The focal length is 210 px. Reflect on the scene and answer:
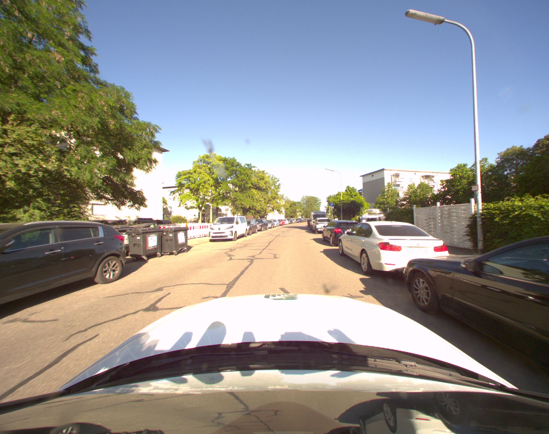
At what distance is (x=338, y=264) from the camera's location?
263 inches

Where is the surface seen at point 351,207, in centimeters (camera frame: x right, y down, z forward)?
(1145, -130, 3224)

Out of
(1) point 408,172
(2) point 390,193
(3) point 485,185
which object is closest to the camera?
(3) point 485,185

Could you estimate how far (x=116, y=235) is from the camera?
5.85m

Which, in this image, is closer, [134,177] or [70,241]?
[70,241]

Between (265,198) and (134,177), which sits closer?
(134,177)

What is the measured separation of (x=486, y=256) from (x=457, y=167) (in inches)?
1832

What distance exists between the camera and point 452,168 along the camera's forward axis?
37.1 metres

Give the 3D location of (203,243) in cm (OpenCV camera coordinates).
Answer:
(-531, 191, 1448)

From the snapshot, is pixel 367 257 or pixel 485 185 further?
pixel 485 185

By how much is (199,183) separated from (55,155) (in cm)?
3402

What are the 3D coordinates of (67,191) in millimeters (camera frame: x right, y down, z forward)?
(-8675, -1008, 8455)

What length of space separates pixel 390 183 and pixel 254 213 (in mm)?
40155

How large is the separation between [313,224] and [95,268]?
1863 cm

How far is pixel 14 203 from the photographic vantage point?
8081 millimetres

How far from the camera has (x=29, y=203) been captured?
25.0 ft

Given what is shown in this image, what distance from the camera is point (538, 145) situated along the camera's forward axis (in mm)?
24882

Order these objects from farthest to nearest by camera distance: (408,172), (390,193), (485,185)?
(408,172)
(390,193)
(485,185)

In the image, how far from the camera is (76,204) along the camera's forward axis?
8.82 m

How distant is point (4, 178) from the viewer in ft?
21.3

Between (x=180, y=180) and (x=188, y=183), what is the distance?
64.5 inches

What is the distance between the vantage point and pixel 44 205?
303 inches

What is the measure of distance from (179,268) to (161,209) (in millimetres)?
31360
